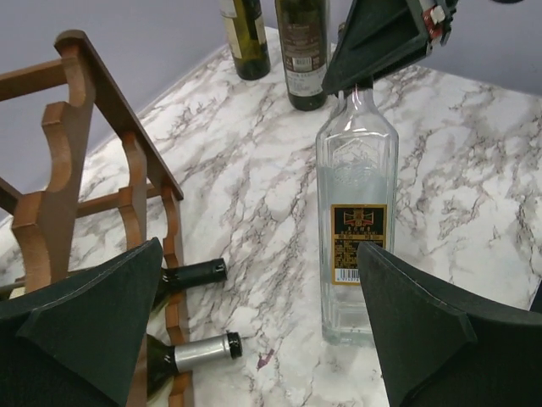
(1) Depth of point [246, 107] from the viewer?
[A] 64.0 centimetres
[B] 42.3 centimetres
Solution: A
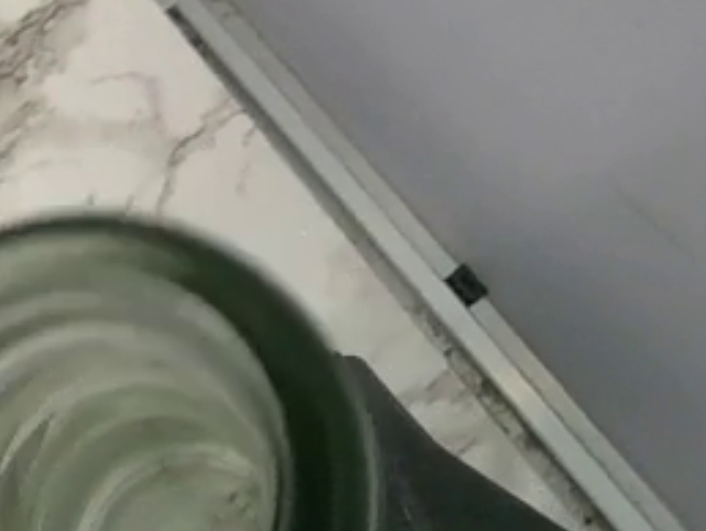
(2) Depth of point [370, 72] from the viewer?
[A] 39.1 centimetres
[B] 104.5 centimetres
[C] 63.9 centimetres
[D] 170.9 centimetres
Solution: A
